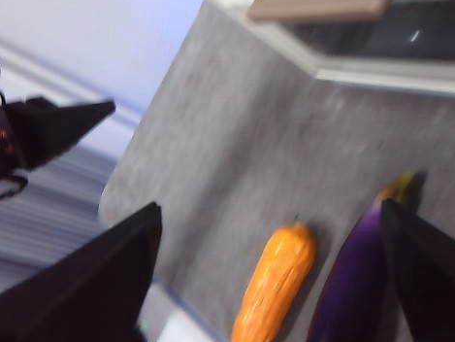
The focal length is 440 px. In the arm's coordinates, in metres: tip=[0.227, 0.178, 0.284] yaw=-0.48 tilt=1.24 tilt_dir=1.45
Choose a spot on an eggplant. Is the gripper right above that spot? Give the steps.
Eggplant: pixel (350, 287)
Where the gripper would land: below the picture
Gap right in the picture ≈ -0.126 m
Gap up in the picture ≈ 0.065 m
Picture right, in the arm's axes = (cos(yaw), sin(yaw)) = (cos(-0.48), sin(-0.48)) = (0.887, -0.462)
Picture up, in the arm's axes = (-sin(yaw), cos(yaw)) = (0.462, 0.887)
Move = gap right × picture right + gap up × picture up = -0.126 × (0.887, -0.462) + 0.065 × (0.462, 0.887) = (-0.082, 0.116) m
Goal = tip + move = (0.227, 0.178) + (-0.082, 0.116) = (0.145, 0.294) m
Distance to move = √((-0.082)² + 0.116²) = 0.142 m
Lined up (within 0.02 m)? 0.142 ≥ 0.02, so no
